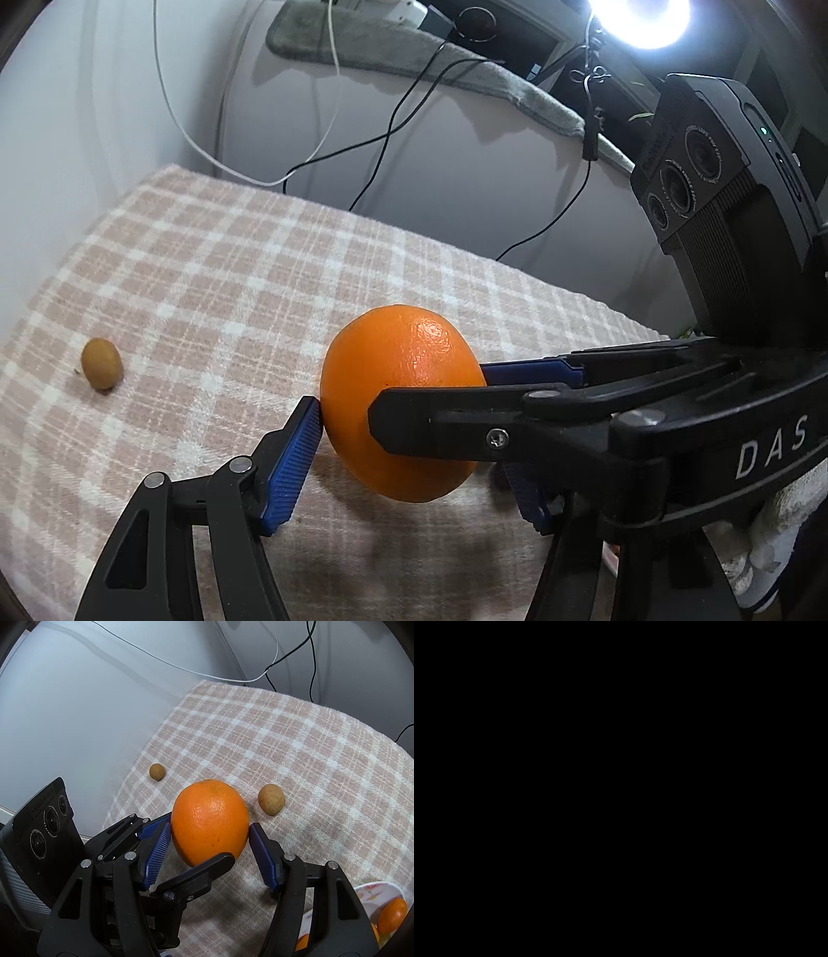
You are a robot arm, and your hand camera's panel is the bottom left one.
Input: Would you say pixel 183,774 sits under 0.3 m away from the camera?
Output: yes
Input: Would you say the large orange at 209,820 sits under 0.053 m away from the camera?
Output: no
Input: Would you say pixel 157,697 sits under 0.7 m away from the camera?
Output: yes
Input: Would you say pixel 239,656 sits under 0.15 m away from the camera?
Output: no
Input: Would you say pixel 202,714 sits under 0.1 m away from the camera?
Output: no
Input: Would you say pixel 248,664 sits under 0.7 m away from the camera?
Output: yes
